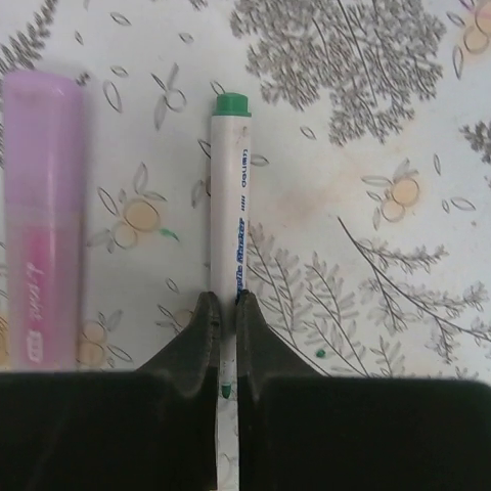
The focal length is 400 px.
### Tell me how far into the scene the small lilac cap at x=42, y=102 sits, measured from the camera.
I'd estimate 4.6 in.

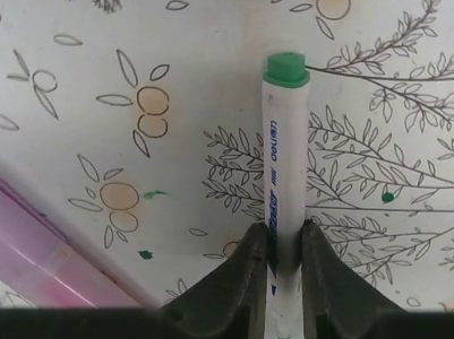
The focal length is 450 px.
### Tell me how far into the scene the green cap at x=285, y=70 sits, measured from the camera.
I'd estimate 4.5 in.

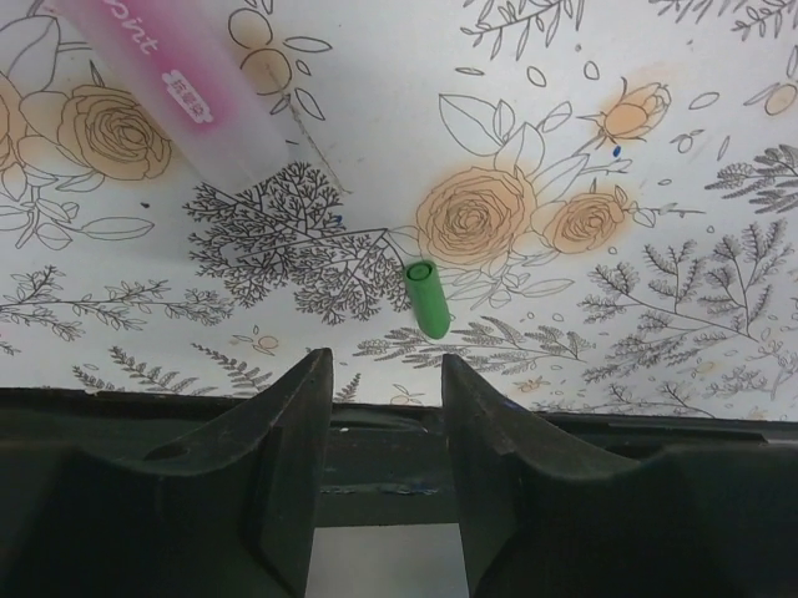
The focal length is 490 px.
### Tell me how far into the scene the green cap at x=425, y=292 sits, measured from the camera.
I'd estimate 6.8 in.

